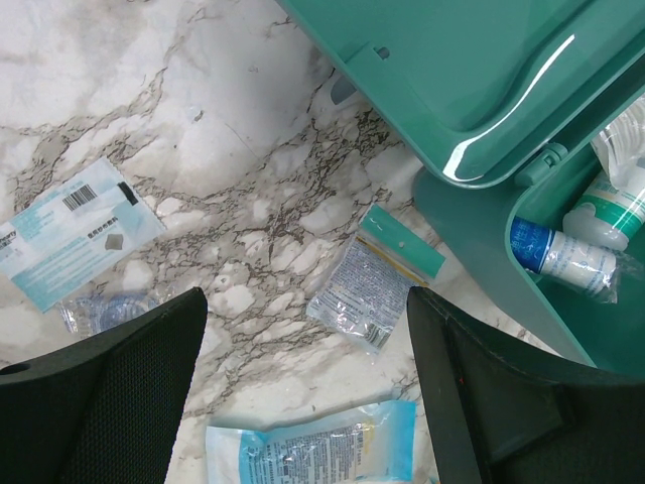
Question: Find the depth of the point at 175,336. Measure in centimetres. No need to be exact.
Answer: 12 cm

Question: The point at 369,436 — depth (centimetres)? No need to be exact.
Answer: 32 cm

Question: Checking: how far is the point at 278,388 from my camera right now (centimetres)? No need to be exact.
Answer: 32 cm

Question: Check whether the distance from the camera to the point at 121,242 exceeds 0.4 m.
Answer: No

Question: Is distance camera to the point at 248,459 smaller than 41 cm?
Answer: Yes

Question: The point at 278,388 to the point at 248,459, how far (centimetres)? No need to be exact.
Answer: 6 cm

